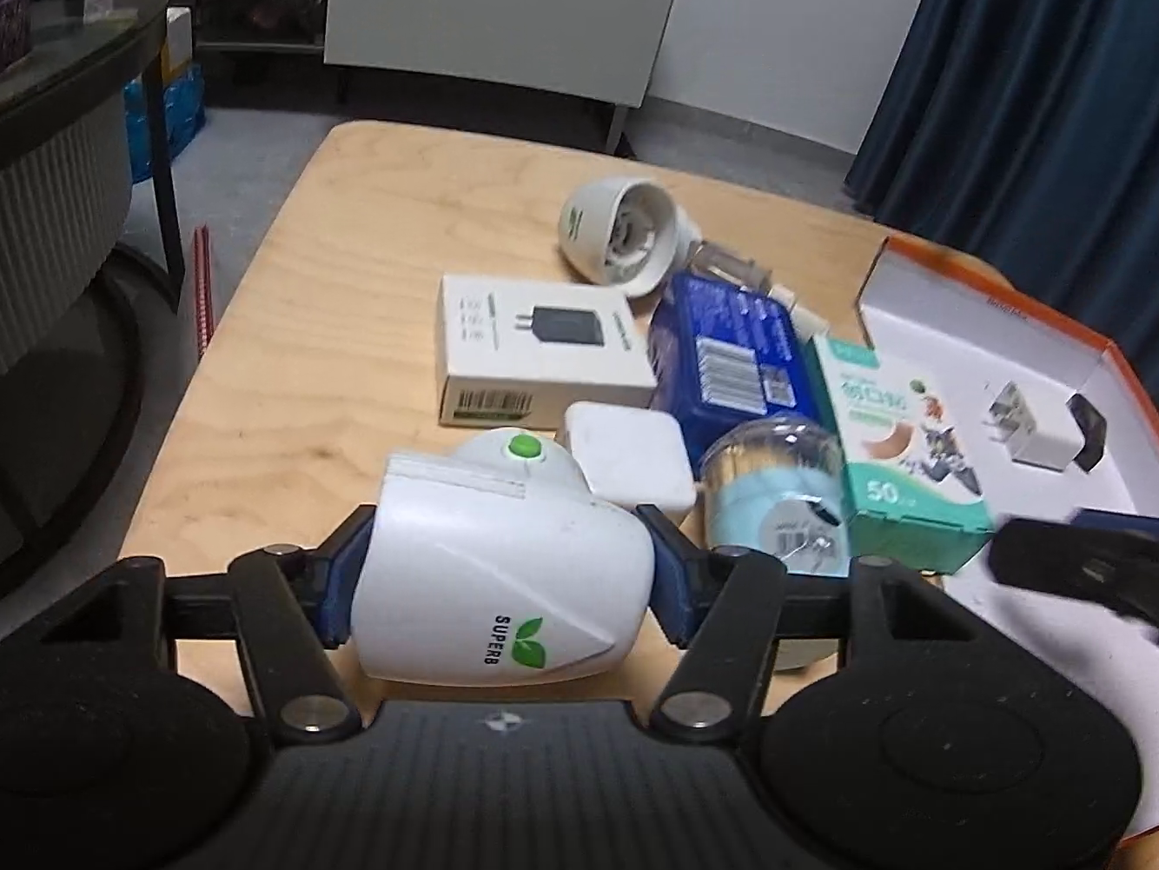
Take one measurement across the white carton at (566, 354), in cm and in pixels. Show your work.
True size ≈ 7.4 cm
Edges: (437, 350), (647, 357)
Size in pixels = √((647 - 437)² + (357 - 350)²) = 210 px
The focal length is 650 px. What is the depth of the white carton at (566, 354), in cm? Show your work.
Distance = focal length · true size / size in pixels = 650 · 7.4 / 210 = 22.9 cm
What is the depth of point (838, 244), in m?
0.399
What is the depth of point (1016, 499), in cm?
24.2
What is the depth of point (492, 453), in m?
0.143
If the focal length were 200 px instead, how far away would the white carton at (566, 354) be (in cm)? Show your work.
Distance = focal length · true size / size in pixels = 200 · 7.4 / 210 = 7.0 cm
